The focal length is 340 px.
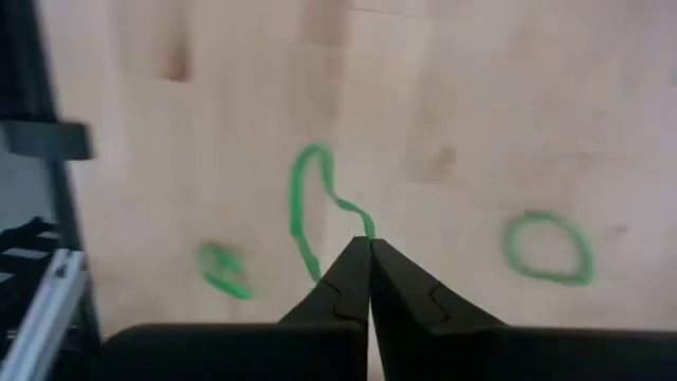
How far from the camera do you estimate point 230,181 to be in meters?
0.237

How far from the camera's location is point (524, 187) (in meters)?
0.225

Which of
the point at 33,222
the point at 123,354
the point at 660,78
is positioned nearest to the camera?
the point at 123,354

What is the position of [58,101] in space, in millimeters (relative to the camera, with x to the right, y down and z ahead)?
(-186, -60, 224)

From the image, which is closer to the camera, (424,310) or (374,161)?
(424,310)

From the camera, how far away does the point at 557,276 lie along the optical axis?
24.7 centimetres

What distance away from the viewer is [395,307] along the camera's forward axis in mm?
77

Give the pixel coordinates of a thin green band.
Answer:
(312, 212)

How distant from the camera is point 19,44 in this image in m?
0.213

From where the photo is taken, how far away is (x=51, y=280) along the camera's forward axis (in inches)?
10.22

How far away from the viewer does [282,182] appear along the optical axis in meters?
0.235

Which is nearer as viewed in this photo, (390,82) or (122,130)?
(390,82)

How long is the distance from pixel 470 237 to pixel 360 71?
13.5 centimetres

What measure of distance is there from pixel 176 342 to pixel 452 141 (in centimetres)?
20.7

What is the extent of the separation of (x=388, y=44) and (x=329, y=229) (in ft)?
0.413

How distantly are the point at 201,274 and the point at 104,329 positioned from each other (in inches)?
4.50

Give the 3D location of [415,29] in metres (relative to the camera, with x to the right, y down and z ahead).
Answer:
(0.042, -0.093, 0.195)

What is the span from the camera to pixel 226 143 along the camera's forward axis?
22.7 centimetres
